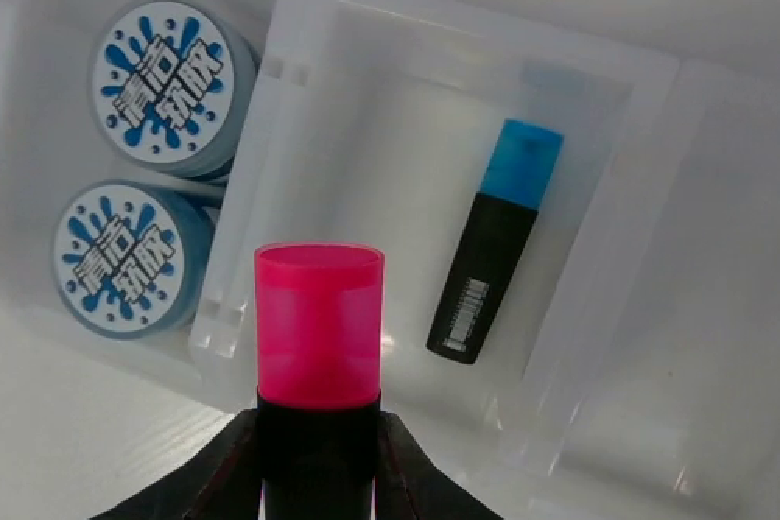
Is the blue-capped marker's width bigger than 5 cm? True or false?
false
How long is the blue-capped marker physically in cm? Digits only.
10.4
dist the blue-capped marker near (492, 237) to the white tray near (726, 338) in cm? Digits only.
11.0
The white tray — depth in cm? Digits only.
26.0
